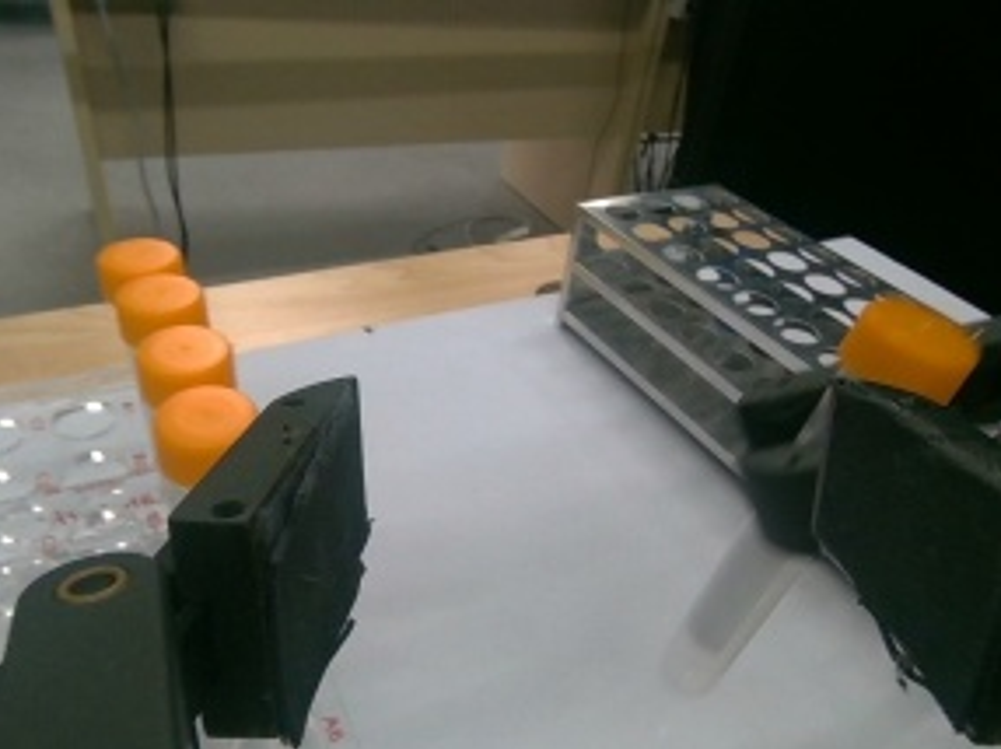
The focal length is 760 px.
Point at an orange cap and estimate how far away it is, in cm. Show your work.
Pixel: (908, 351)
Edges: (854, 329), (970, 367)
Size in the image = √((970 − 854)² + (367 − 329)²) = 122 px
Physical size ≈ 2.1 cm
Distance = focal length × physical size ÷ size in the image = 760 × 2.1 ÷ 122 = 13.1 cm
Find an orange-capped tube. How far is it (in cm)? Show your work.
Pixel: (183, 358)
Edges: (136, 374), (227, 349)
Size in the image = √((227 − 136)² + (374 − 349)²) = 94 px
Physical size ≈ 2.0 cm
Distance = focal length × physical size ÷ size in the image = 760 × 2.0 ÷ 94 = 16.2 cm
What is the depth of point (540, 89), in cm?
162.7
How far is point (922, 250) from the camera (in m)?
1.161
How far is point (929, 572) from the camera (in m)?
0.083
